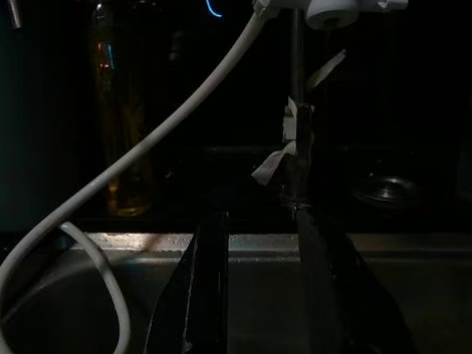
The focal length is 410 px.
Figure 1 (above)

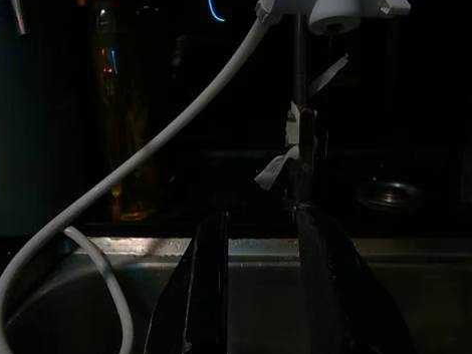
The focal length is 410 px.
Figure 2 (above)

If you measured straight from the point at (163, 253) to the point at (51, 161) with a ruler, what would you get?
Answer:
around 0.146m
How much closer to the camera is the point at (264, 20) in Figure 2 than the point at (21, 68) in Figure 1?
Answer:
0.076m
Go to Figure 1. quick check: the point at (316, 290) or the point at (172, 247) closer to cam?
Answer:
the point at (316, 290)
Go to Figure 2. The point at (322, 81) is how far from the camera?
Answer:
around 0.428m
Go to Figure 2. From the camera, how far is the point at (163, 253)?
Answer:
around 0.427m
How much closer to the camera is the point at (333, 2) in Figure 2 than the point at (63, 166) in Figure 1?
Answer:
0.160m
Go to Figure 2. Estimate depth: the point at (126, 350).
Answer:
around 0.353m
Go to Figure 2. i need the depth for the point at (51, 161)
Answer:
around 0.407m
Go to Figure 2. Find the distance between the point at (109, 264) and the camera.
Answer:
around 0.413m
